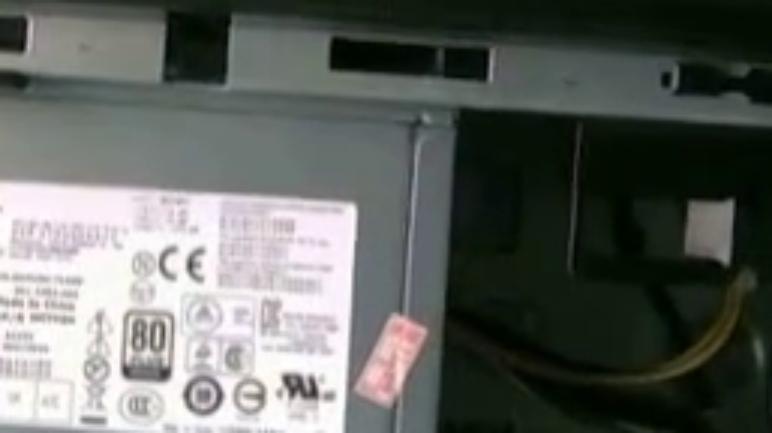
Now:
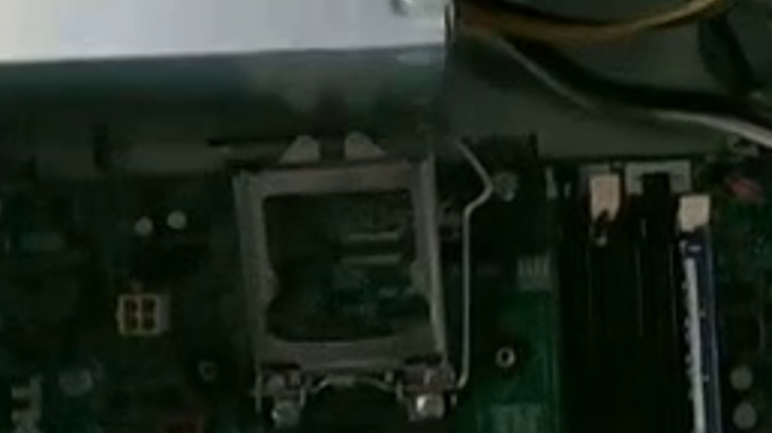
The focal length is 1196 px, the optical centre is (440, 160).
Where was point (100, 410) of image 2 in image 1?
out of view
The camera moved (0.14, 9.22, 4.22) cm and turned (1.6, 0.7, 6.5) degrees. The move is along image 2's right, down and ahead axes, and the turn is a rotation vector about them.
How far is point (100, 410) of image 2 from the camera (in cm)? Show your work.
Match in image 1: out of view, so can't triangulate
Depth by eye ≈ 29.9 cm
